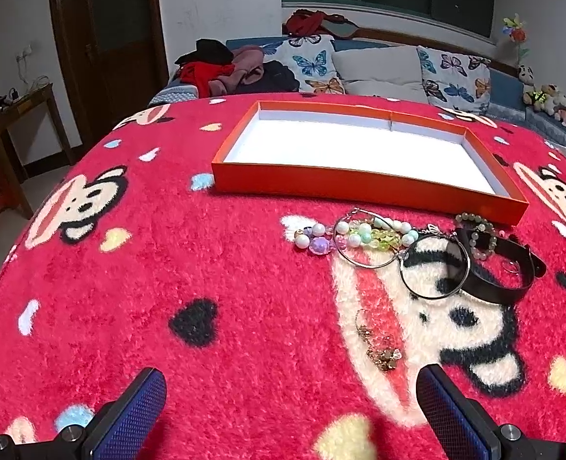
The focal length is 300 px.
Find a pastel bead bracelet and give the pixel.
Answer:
[358, 235]

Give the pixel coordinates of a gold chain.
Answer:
(379, 351)

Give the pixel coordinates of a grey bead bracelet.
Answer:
[481, 232]

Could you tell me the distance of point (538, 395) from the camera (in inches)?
4.50

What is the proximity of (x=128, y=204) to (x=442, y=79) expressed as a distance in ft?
6.599

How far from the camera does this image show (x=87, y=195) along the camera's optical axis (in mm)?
302

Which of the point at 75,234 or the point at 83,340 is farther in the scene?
the point at 75,234

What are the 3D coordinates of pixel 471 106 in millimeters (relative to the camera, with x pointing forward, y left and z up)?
(1637, -1247, 899)

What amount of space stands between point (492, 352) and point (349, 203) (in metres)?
0.165

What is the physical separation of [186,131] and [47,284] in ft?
0.950

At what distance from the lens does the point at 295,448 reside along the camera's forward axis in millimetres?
113

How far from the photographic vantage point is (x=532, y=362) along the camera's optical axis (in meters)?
0.132

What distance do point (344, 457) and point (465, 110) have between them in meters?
2.137

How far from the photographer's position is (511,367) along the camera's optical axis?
13.3cm

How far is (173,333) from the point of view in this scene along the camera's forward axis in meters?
0.164

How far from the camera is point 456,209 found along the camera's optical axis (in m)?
0.242

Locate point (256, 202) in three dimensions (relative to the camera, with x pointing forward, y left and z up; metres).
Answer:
(0.261, 0.023, 0.024)

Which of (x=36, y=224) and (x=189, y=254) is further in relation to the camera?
(x=36, y=224)

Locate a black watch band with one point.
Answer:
[498, 282]

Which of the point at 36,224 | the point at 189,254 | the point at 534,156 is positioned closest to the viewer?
the point at 189,254

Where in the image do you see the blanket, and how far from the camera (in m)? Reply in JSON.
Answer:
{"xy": [240, 282], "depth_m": 0.192}

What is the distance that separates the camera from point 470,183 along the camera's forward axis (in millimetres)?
292
